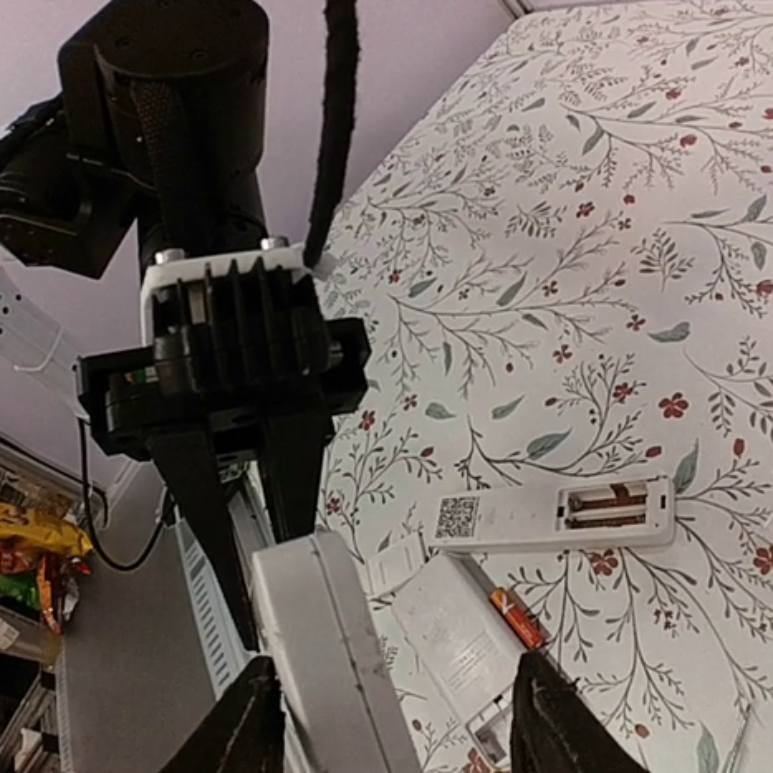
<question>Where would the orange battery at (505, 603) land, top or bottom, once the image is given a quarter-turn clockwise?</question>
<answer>Bottom</answer>
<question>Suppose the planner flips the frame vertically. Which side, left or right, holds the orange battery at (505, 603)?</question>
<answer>Right</answer>
